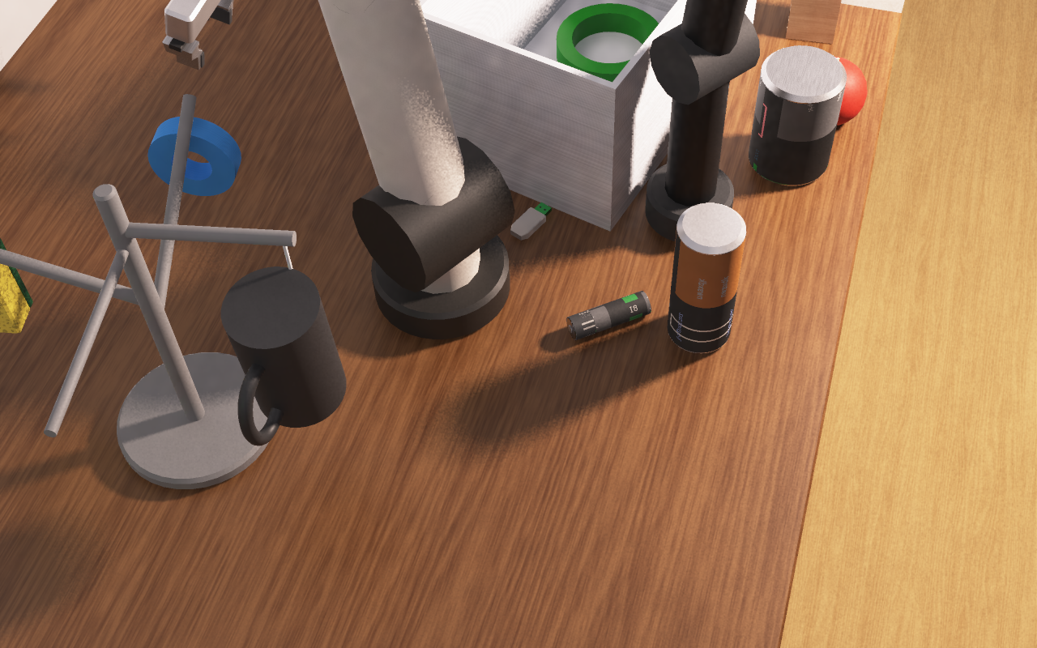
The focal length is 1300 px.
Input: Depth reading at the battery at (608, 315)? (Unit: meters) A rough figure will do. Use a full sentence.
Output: Looking through the camera, the battery at (608, 315) is about 1.09 meters away.
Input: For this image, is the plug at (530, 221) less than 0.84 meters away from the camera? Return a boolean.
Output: false
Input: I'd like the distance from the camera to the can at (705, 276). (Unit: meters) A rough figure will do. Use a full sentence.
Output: The distance from the camera to the can at (705, 276) is 1.00 meters.
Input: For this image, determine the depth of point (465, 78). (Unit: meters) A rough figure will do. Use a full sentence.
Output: From the look of it, point (465, 78) is 1.13 meters from the camera.
